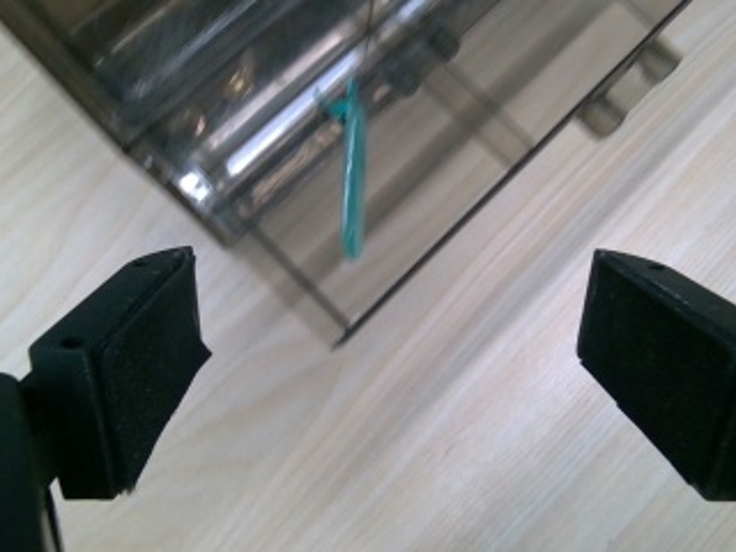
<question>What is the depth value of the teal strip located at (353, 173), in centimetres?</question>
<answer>22.8</answer>
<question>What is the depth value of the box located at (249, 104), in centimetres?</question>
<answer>23.1</answer>
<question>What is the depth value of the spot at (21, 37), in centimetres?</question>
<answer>12.1</answer>
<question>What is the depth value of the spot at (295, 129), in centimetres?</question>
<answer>23.0</answer>
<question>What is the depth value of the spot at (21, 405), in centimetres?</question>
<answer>6.3</answer>
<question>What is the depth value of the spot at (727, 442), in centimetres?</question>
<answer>7.2</answer>
